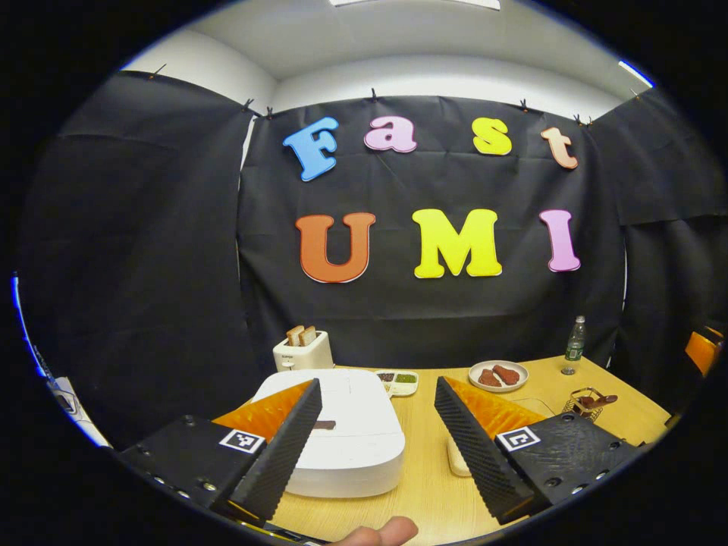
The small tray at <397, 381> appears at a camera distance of 67.6 cm.
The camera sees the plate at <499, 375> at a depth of 62.3 cm.
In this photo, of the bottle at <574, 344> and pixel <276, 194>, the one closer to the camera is the bottle at <574, 344>.
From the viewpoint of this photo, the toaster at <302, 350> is 62.1 cm away.
